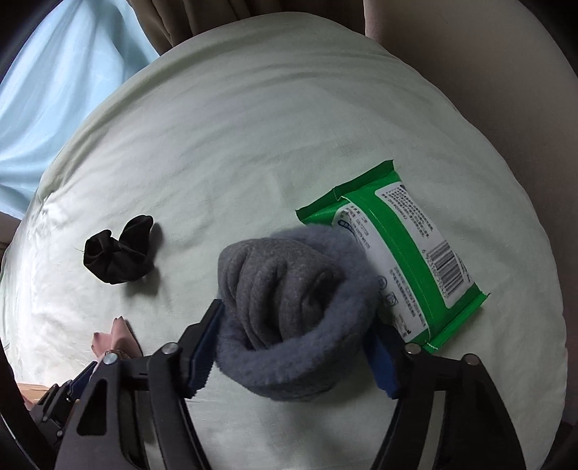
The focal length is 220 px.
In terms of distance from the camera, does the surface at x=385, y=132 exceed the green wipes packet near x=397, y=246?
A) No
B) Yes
B) Yes

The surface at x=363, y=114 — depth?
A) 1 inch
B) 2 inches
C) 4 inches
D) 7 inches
D) 7 inches

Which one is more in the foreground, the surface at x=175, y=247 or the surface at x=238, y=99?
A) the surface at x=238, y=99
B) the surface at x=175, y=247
B) the surface at x=175, y=247

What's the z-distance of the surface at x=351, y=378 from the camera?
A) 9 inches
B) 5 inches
B) 5 inches

